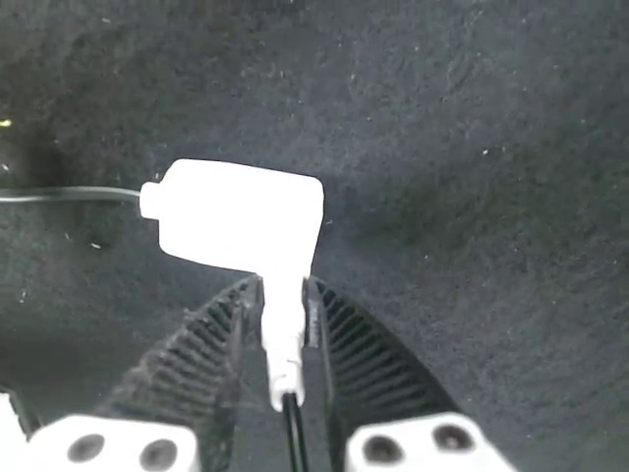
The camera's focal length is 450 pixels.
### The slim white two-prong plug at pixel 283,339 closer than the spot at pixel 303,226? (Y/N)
Y

